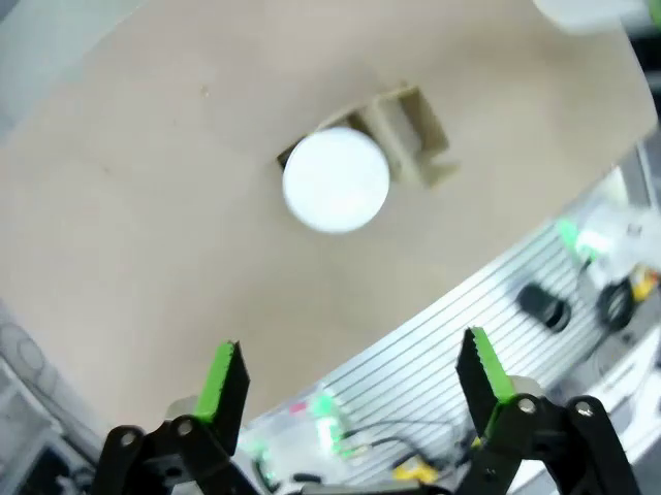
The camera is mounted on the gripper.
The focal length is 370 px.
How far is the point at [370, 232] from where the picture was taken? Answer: That's 0.507 metres.
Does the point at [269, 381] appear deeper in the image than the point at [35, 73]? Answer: nope
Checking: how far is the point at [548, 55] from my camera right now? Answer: Approximately 0.461 metres.
